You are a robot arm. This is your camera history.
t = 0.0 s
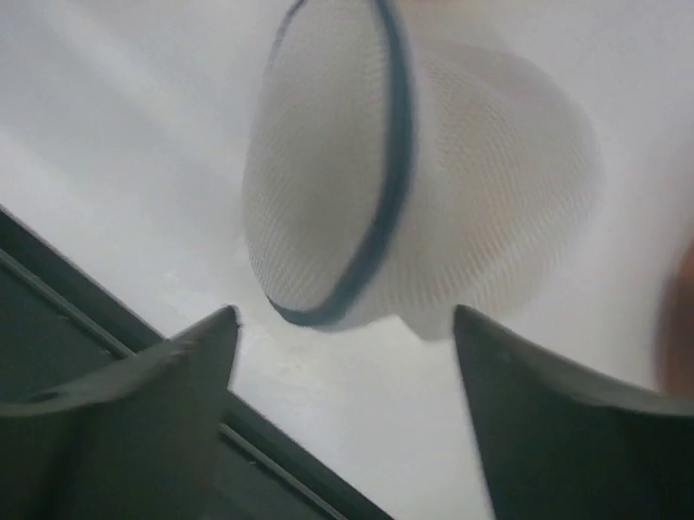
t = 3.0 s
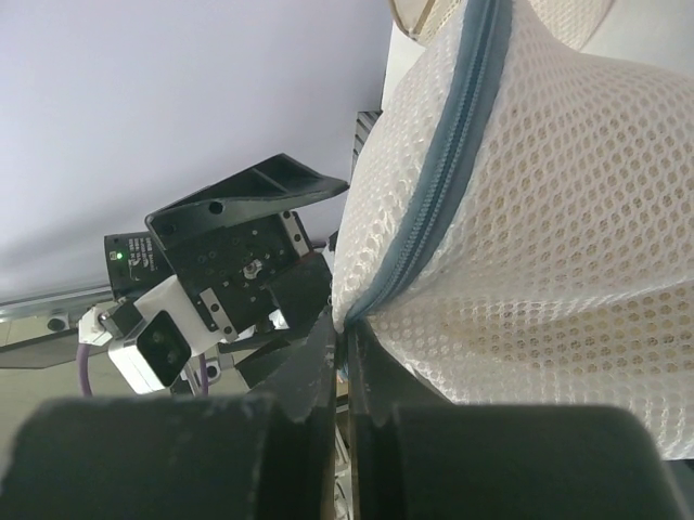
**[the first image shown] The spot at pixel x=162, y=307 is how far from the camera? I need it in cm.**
33.0 cm

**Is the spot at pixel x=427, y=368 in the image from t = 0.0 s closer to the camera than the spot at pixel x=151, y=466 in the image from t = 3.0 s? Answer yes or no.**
No

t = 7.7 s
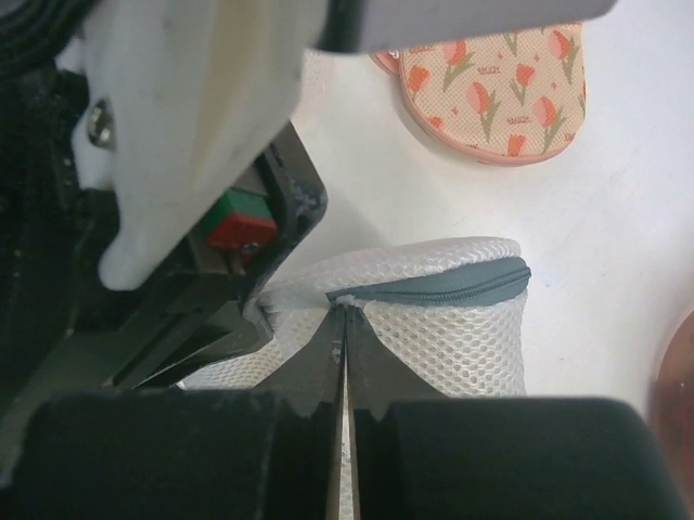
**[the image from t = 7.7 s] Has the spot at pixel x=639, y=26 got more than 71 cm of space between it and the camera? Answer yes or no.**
No

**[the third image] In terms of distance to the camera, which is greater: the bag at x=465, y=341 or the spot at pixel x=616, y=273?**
The spot at pixel x=616, y=273

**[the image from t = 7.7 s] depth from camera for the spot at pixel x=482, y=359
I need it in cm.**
15.9 cm

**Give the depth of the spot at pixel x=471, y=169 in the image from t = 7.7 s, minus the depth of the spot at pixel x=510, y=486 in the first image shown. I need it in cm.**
30.8 cm

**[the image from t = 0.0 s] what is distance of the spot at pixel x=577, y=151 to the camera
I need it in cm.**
33.6 cm

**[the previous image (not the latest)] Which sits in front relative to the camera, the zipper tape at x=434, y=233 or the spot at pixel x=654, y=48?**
The zipper tape at x=434, y=233

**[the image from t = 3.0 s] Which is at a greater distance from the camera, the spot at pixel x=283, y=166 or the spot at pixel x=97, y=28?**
The spot at pixel x=97, y=28

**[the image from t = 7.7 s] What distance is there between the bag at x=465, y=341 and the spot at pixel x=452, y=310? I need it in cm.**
1.5 cm

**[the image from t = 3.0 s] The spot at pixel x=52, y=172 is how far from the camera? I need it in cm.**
63.1 cm

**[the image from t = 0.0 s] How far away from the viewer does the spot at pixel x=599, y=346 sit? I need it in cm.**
36.4 cm

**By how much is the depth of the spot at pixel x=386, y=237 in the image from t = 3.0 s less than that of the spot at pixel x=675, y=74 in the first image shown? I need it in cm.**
21.4 cm

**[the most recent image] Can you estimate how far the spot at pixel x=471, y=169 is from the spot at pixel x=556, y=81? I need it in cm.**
10.8 cm

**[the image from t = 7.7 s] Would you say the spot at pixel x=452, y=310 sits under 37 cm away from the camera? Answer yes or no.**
Yes

